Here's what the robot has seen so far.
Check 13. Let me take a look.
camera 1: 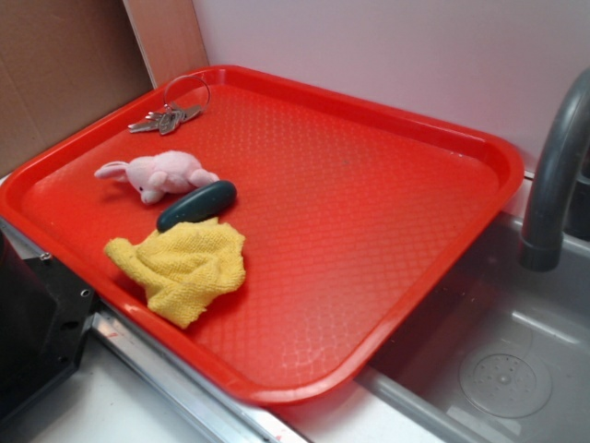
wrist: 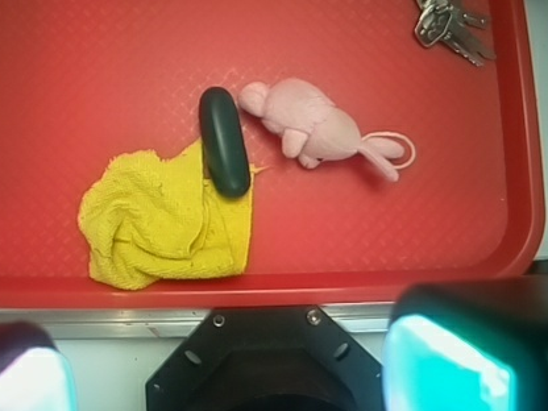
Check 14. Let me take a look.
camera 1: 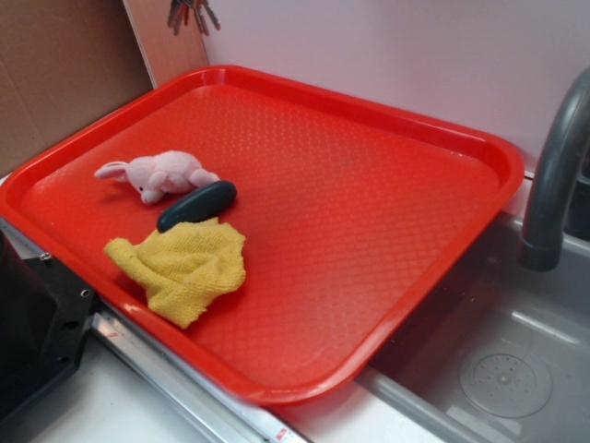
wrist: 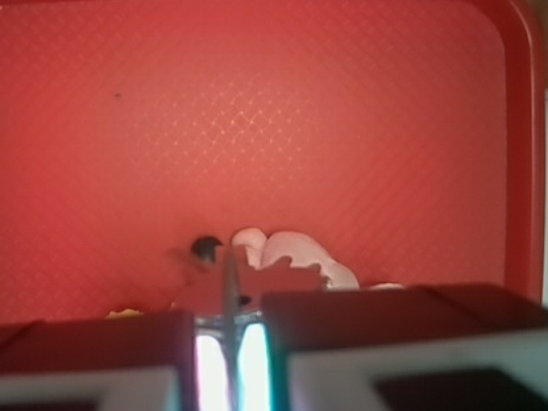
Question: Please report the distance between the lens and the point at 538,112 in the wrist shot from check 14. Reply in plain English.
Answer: Relative to the camera, the point at 538,112 in the wrist shot from check 14 sits at a depth of 27.5 cm.

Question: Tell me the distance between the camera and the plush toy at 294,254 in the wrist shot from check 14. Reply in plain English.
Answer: In camera coordinates, the plush toy at 294,254 in the wrist shot from check 14 has a depth of 24.5 cm.

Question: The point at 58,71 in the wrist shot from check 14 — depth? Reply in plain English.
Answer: The camera's distance to the point at 58,71 in the wrist shot from check 14 comes out to 24.5 cm.

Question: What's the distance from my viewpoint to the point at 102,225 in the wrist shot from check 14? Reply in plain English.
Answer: The range from the camera to the point at 102,225 in the wrist shot from check 14 is 25.7 cm.

